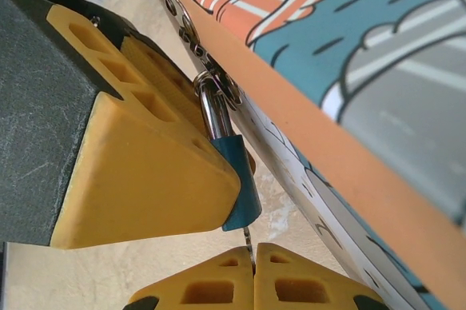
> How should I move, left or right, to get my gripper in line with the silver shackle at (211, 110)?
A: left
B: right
A: left
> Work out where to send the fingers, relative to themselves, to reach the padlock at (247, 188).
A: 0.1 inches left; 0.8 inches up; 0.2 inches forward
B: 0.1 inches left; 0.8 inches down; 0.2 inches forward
A: 0.1 inches left; 0.8 inches up; 0.2 inches forward
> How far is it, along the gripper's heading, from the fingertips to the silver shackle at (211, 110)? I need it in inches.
0.9 inches.
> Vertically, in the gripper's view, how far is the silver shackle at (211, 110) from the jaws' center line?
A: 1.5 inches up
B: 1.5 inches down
A: 1.5 inches up
